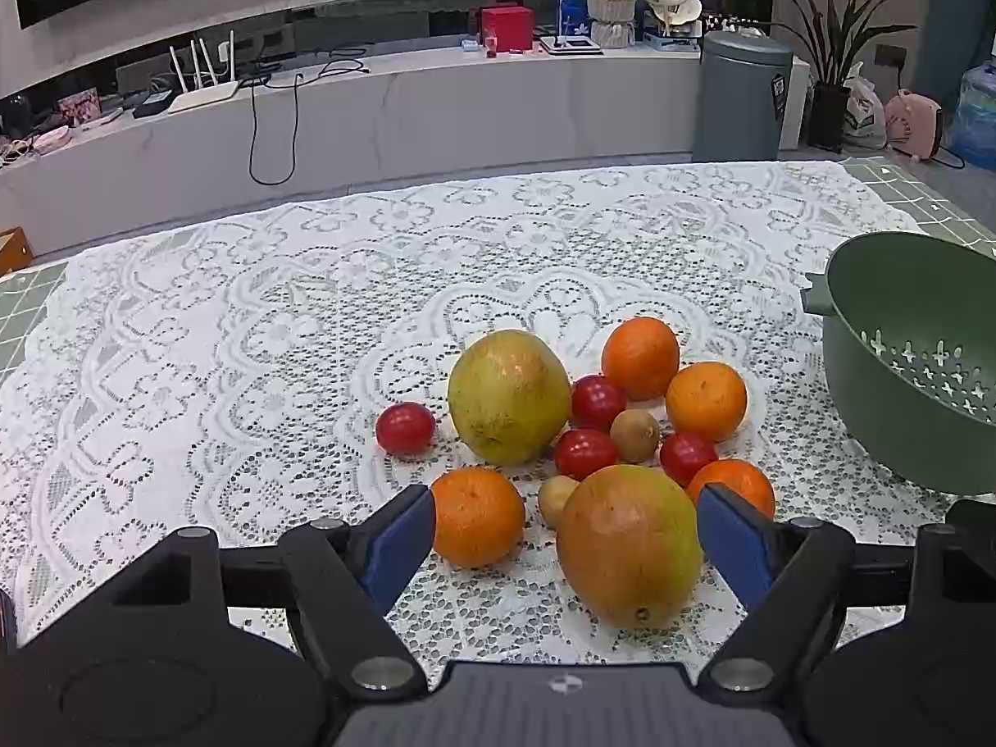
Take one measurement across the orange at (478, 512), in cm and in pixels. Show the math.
Real span ≈ 4.6 cm
Edges: (478, 466), (479, 569)
Apparent span = √((479 - 478)² + (569 - 466)²) = 103 px
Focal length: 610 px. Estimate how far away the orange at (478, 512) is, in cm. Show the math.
Depth = focal length × real span / apparent span = 610 × 4.6 / 103 = 27.2 cm
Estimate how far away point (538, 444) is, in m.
0.299
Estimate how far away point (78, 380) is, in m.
0.360
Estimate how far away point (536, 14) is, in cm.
166.2
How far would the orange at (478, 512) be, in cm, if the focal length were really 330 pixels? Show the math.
Depth = focal length × real span / apparent span = 330 × 4.6 / 103 = 14.7 cm
